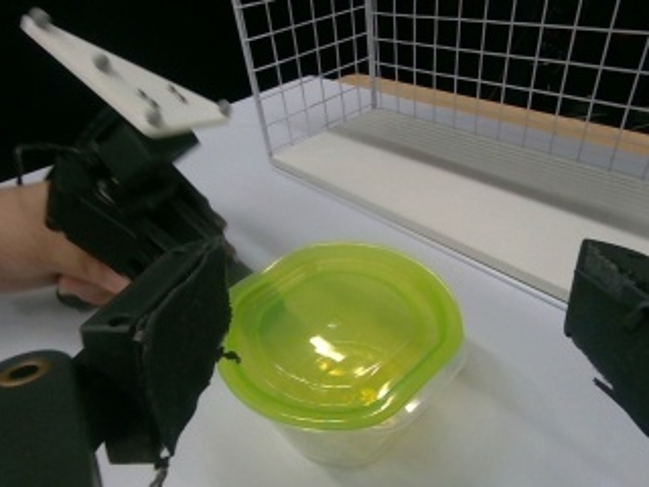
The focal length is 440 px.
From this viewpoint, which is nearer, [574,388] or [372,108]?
[574,388]

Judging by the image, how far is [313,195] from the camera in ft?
1.313

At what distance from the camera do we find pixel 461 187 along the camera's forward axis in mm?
353

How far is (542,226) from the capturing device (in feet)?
0.986

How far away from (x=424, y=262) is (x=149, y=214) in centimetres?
18.0

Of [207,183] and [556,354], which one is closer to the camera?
[556,354]

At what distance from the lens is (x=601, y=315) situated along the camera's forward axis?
8.0 cm

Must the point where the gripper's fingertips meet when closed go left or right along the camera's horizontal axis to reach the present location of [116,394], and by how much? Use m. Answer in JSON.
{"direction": "left", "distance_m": 0.047}

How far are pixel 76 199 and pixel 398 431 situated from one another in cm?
19.2

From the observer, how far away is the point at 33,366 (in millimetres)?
64

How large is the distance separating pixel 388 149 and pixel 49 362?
0.388 m

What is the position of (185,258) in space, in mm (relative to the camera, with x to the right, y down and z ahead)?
(-26, 3, 85)

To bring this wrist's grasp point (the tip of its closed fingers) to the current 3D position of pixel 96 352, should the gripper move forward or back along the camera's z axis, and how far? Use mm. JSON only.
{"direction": "back", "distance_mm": 47}

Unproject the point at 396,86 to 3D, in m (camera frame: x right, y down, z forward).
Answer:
(0.102, -0.221, 0.614)

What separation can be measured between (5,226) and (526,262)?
31.2 cm

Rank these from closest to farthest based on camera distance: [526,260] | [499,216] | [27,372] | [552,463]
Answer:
[27,372] → [552,463] → [526,260] → [499,216]

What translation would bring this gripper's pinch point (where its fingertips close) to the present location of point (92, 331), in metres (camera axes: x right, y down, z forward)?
(-0.049, 0.006, -0.048)

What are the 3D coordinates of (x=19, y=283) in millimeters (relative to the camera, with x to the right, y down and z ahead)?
(-192, 25, 290)

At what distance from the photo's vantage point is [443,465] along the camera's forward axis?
0.195 m

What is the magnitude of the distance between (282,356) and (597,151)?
0.345 metres

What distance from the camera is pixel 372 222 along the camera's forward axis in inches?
14.02

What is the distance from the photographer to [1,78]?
2.404ft

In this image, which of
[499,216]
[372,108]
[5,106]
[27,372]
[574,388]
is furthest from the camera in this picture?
[5,106]

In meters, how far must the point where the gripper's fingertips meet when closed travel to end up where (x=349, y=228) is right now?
0.242

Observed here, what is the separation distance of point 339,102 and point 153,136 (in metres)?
0.384

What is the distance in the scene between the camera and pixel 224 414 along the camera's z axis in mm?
233

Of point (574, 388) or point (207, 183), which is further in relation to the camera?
point (207, 183)
